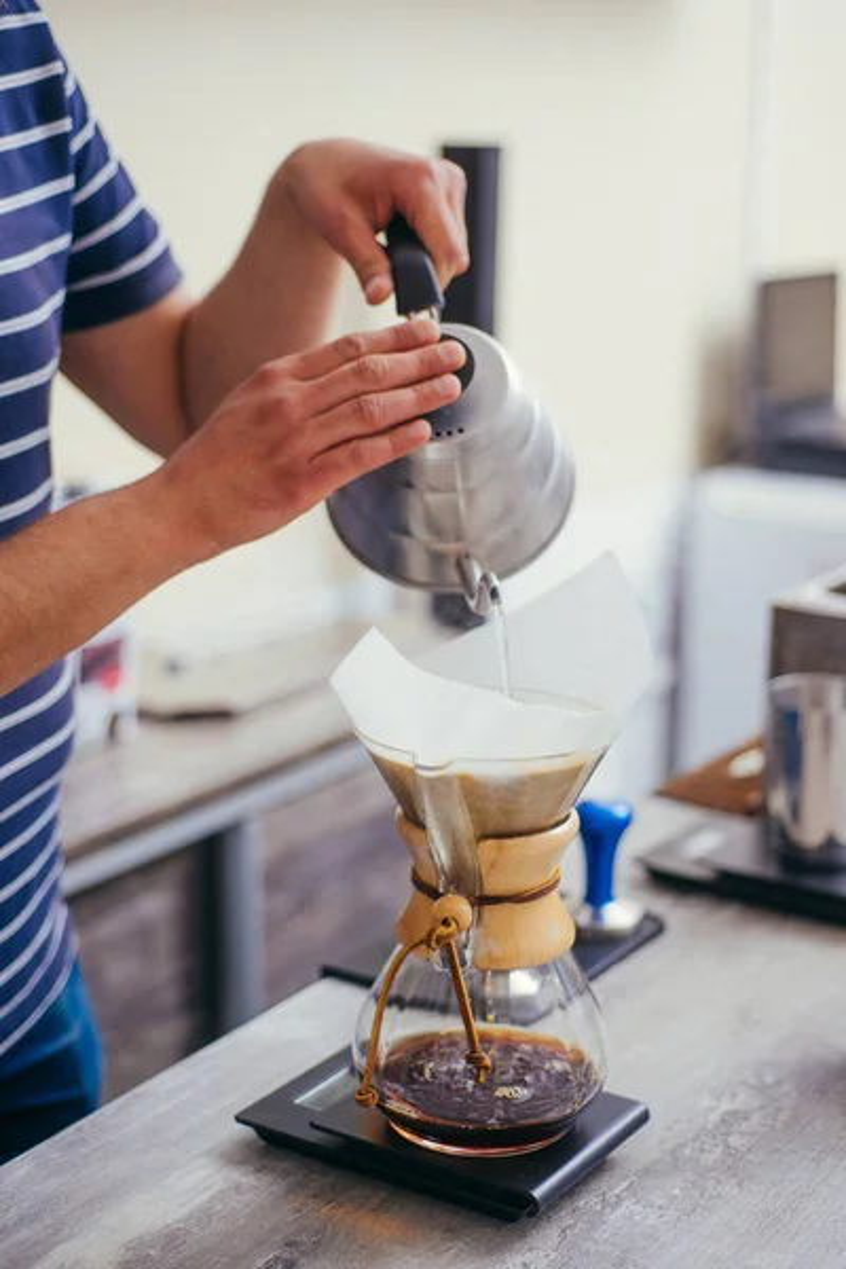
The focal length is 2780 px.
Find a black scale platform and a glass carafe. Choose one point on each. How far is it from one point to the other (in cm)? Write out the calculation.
Black scale platform: at (432, 1172), depth ≈ 138.2 cm
Glass carafe: at (481, 961), depth ≈ 139.5 cm
Difference in the image plane ≈ 10.7 cm
Depth difference = 139.5 − 138.2 = 1.3 cm
Total distance = √(difference in the image plane² + depth difference²) = √(10.7² + 1.3²) = 10.8 cm
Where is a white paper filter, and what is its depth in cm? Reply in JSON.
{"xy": [544, 660], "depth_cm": 151.8}
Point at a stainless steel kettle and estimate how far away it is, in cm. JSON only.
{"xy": [460, 468], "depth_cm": 152.7}
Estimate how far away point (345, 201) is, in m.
1.663
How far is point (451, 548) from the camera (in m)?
1.563
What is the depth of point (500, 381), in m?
1.518
